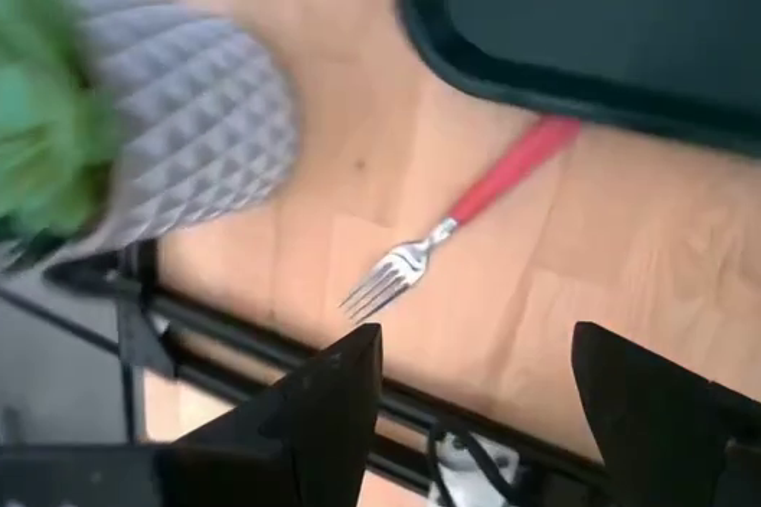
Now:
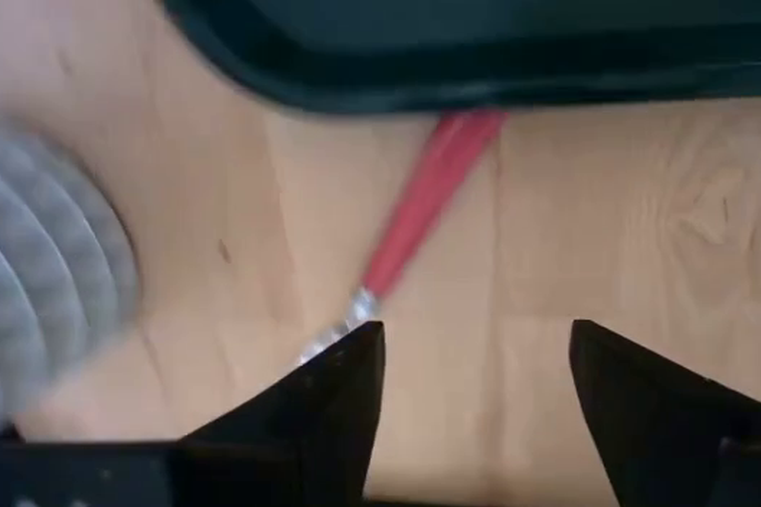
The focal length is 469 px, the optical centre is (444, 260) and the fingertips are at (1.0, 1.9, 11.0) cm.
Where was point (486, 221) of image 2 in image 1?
[548, 196]
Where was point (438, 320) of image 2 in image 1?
[490, 257]
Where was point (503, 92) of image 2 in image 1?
[593, 112]
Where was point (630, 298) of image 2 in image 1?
[629, 279]
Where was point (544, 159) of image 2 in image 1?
[600, 166]
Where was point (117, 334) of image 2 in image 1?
[261, 200]
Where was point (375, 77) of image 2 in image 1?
[510, 77]
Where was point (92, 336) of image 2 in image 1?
[243, 196]
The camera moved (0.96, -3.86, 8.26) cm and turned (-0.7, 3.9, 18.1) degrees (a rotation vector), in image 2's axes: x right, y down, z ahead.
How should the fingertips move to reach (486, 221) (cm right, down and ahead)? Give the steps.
In image 1: (548, 196)
Lens distortion: small
With the camera's turn undone = (548, 196) rotated by (0.7, -3.9, -18.1) degrees = (490, 167)
Parallax in y = 167 - 221 = -54 px
Pixels from centre = 167 - 260 = -93 px
Depth = (focal length × move down - pixels from centre × move ahead) / parallax = (469 × (-3.86) - (-93) × 8.26) / (-54) = (-1810.34 - (-768.18)) / (-54) = -1042.16 / (-54) = 19.3 cm
Right of the camera = (x - centre x) × depth / focal length = (486 - 444) × 19.3 / 469 = 1.7 cm
Down from the camera = (y - centre y) × depth / focal length = (221 - 260) × 19.3 / 469 = -1.6 cm
From the fingertips = (right, down, depth) - fingertips = (1.7, -1.6, 19.3) - (1.0, 1.9, 11.0) = (0.7, -3.5, 8.3) cm
Is that point where the fingertips would close? no
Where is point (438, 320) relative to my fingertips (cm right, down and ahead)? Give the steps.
In image 1: (490, 257)
Lens distortion: small
With the camera's turn undone = (490, 257) rotated by (0.7, -3.9, -18.1) degrees = (454, 242)
Parallax in y = 242 - 320 = -78 px
Pixels from centre = 242 - 260 = -18 px
Depth = (focal length × move down - pixels from centre × move ahead) / parallax = (469 × (-3.86) - (-18) × 8.26) / (-78) = (-1810.34 - (-148.68)) / (-78) = -1661.66 / (-78) = 21.3 cm
Right of the camera = (x - centre x) × depth / focal length = (438 - 444) × 21.3 / 469 = -0.3 cm
Down from the camera = (y - centre y) × depth / focal length = (320 - 260) × 21.3 / 469 = 2.7 cm
From the fingertips = (right, down, depth) - fingertips = (-0.3, 2.7, 21.3) - (1.0, 1.9, 11.0) = (-1.3, 0.8, 10.3) cm
Is that point where the fingertips would close? no
